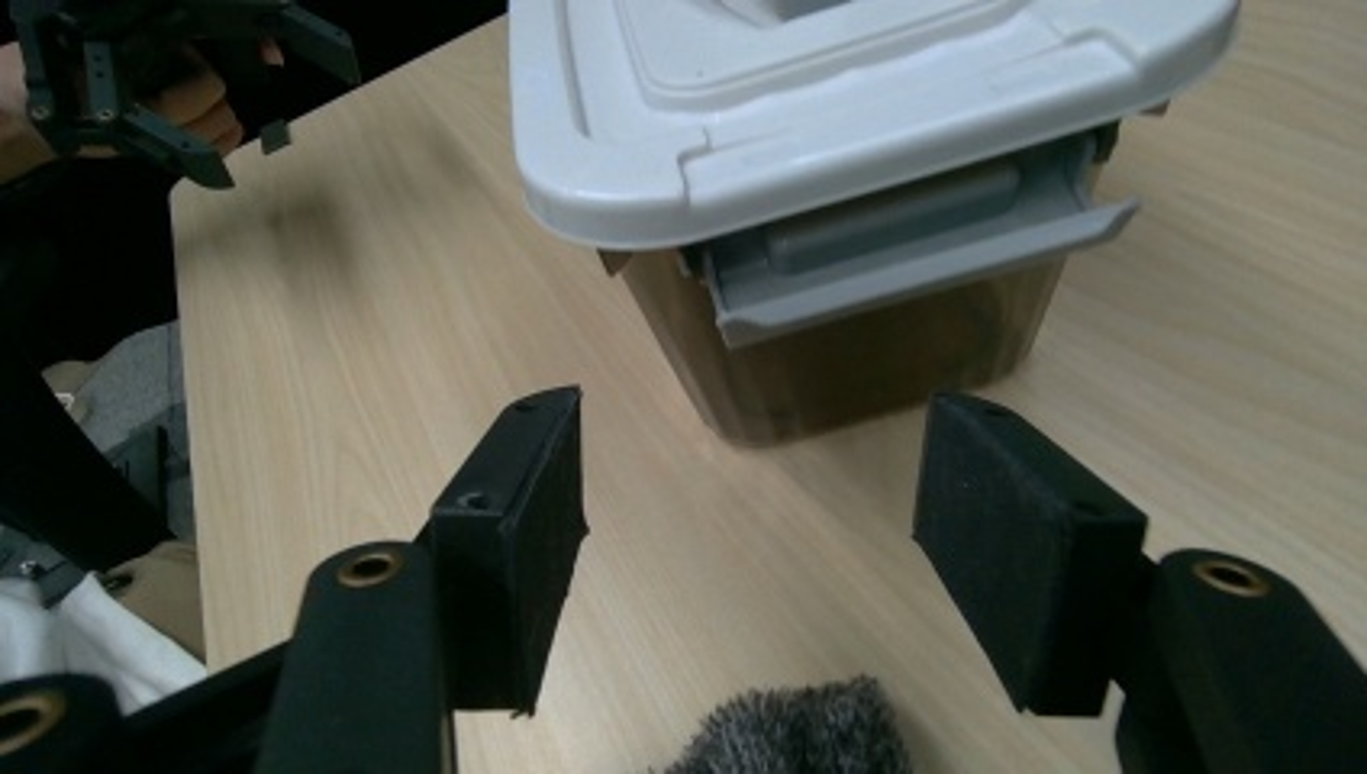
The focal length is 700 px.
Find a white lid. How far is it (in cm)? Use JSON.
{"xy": [720, 114], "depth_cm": 16.4}
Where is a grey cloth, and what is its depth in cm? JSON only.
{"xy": [794, 730], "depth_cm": 17.2}
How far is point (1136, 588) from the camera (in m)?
0.070
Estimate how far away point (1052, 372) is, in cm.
25.2
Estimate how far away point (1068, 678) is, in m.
0.073
